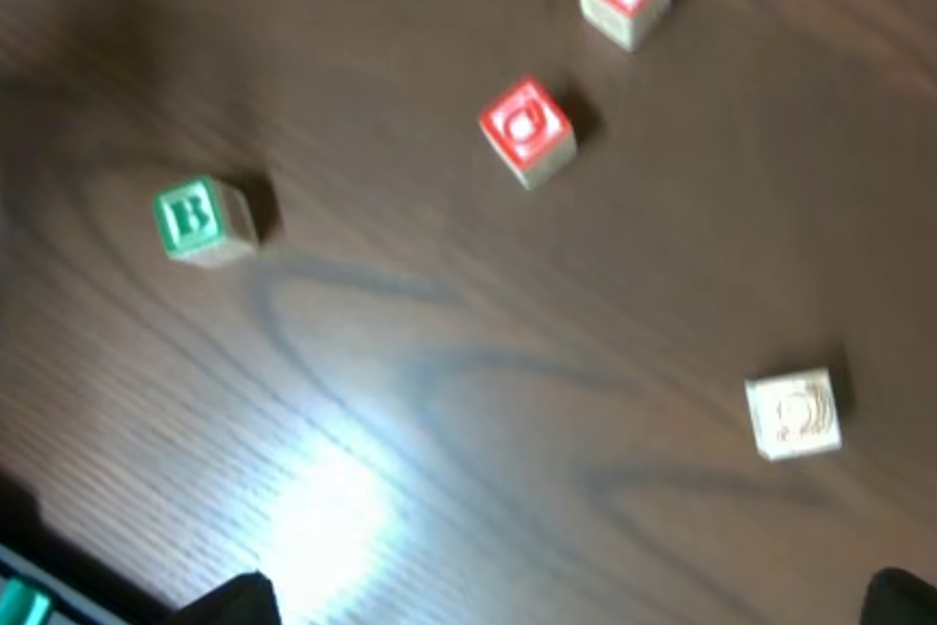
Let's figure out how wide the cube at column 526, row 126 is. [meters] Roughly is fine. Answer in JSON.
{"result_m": 0.03}

